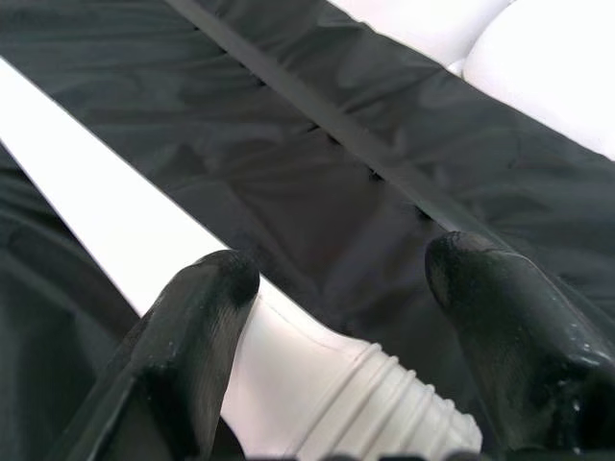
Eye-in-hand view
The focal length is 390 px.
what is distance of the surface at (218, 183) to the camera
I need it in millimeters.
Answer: 172 millimeters.
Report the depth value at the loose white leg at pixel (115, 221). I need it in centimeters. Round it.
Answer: 13 centimeters.
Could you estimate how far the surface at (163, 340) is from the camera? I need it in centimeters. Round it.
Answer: 6 centimeters.
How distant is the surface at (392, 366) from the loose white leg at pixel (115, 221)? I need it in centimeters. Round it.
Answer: 10 centimeters.
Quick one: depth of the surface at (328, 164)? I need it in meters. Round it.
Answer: 0.19 meters.
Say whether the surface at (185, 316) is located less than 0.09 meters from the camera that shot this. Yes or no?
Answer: Yes.
